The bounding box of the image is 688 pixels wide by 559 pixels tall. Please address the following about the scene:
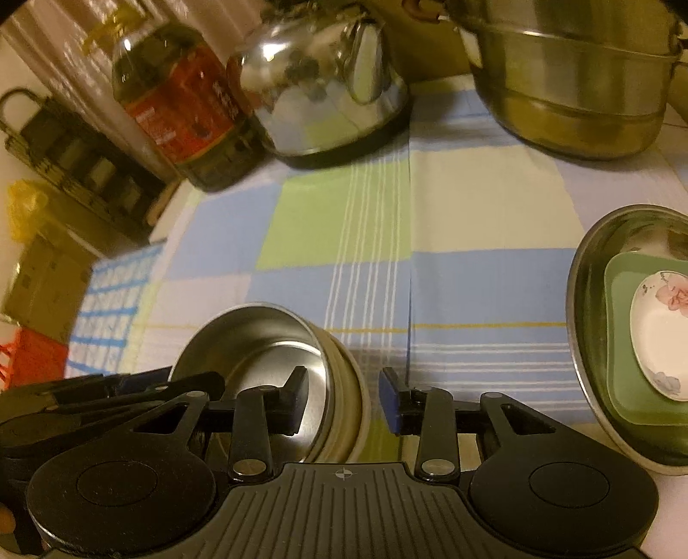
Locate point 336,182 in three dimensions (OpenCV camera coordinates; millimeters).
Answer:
(-8, -142, 381)

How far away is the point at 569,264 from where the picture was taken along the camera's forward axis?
22.3 cm

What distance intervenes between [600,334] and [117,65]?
2.021ft

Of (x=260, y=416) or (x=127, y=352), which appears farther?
(x=127, y=352)

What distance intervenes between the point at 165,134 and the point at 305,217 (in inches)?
9.90

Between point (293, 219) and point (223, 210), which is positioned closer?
point (293, 219)

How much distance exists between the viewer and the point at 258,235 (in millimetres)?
388

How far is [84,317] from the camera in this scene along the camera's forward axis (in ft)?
3.613

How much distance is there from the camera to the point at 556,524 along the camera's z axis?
35 millimetres

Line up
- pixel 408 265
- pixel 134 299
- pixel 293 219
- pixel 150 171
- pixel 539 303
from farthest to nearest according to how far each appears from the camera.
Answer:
pixel 150 171 → pixel 134 299 → pixel 293 219 → pixel 408 265 → pixel 539 303

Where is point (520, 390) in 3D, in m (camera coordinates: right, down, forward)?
(0.128, 0.067, 0.200)

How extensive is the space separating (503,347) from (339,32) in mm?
350

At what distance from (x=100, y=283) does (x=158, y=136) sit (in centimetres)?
116.2

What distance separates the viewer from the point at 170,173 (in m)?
1.788

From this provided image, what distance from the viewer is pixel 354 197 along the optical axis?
1.173 feet

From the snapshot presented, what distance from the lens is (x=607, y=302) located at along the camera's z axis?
7.28 inches

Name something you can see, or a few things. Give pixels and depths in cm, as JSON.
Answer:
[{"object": "dish", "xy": [585, 310], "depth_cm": 18.0}]

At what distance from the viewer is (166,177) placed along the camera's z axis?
72.30 inches
